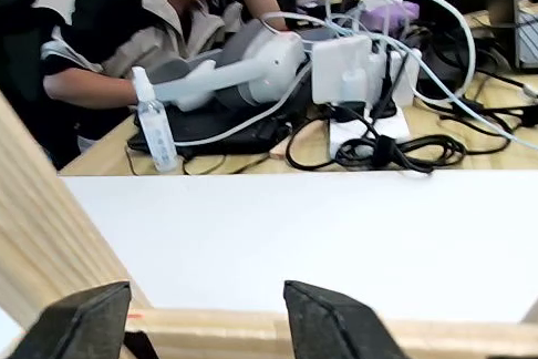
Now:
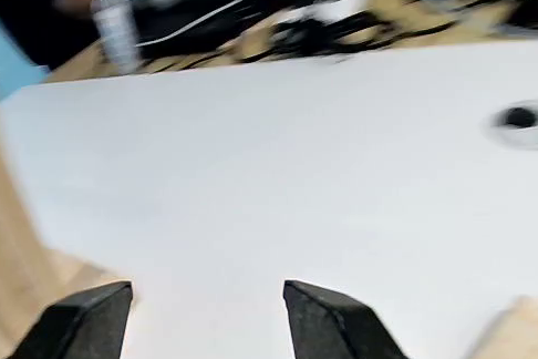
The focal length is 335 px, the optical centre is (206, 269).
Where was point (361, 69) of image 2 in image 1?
[448, 188]
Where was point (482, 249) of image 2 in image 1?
out of view
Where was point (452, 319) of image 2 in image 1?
out of view
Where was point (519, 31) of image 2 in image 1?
out of view
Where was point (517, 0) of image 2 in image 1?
out of view
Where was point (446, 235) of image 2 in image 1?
out of view
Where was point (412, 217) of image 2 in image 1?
out of view
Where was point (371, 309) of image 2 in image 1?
on the gripper
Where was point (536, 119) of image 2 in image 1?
out of view
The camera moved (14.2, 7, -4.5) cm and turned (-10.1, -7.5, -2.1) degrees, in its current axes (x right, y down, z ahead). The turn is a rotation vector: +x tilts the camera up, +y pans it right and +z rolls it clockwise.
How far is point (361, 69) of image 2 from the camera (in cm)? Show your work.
Match in image 1: (448, 188)
Lens distortion: small
With the camera's turn undone = (448, 188) rotated by (10.1, 7.5, 2.1) degrees = (546, 119)
Parallax in x = 546 - 361 = 185 px
Pixels from centre = 546 - 206 = 340 px
Depth = (focal length * move right - pixels from centre * move ahead) / parallax = (335 * 14.2 - 340 * (-4.5)) / 185 = (4757 - (-1530)) / 185 = 6287 / 185 = 34.0 cm
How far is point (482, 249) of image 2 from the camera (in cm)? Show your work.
Match in image 1: out of view, so can't triangulate
Depth: about 18.8 cm
